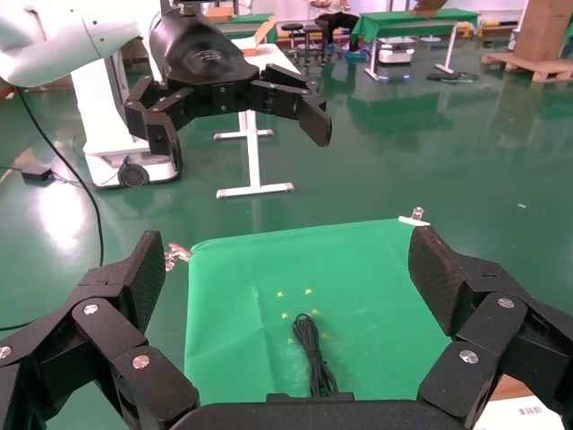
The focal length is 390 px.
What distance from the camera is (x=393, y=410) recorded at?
0.067 m

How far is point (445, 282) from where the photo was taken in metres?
0.126

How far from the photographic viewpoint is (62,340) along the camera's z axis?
0.092m

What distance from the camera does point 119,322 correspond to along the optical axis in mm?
91

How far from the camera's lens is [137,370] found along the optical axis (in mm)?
77

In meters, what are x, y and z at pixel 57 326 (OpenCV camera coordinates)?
(-0.057, 0.028, 0.092)

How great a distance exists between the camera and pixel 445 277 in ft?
0.412

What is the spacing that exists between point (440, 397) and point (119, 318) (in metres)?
0.072

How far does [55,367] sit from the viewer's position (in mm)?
87

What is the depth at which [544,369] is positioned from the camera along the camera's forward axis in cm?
9.7

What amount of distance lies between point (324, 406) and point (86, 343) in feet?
0.201

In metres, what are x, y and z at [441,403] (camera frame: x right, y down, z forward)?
(0.027, 0.033, 0.070)

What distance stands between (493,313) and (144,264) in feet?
0.331

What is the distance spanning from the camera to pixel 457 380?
0.248 ft

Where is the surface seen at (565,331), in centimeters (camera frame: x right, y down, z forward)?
(6.6, 2.7, 9.5)
